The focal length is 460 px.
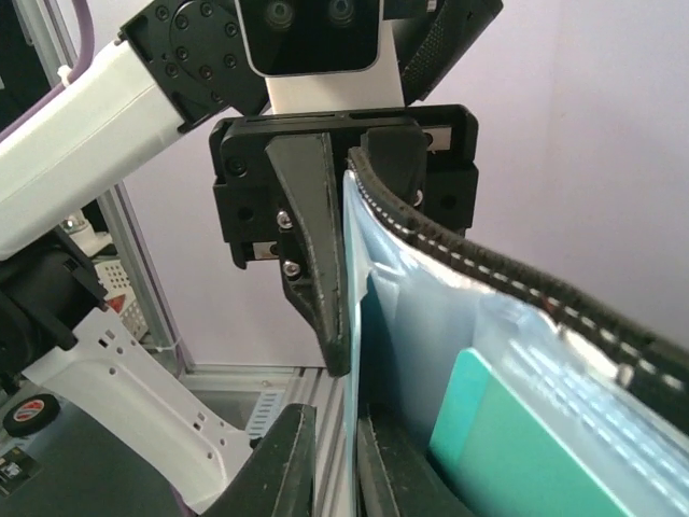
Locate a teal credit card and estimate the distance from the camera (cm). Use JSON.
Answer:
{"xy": [520, 451], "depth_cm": 6.4}

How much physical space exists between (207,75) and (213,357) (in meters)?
0.646

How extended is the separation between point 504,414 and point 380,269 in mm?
35

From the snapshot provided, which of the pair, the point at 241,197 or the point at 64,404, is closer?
the point at 241,197

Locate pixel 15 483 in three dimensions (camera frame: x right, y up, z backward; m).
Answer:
(-0.456, -0.311, -0.620)

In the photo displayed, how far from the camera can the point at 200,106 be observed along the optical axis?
9.18 inches

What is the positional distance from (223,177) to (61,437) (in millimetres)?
710

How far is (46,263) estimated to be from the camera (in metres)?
0.323

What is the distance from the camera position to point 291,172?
0.145 metres

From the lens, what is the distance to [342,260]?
124 mm

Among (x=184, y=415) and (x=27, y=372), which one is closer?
(x=27, y=372)

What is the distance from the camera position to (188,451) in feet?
1.240

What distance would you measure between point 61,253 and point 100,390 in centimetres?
10.7

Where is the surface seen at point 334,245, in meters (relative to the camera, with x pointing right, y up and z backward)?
(-0.003, 0.004, -0.128)

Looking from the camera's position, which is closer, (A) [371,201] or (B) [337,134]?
(A) [371,201]

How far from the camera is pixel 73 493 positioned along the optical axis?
0.592m

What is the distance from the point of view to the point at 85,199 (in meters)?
0.278

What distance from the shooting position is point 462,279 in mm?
72
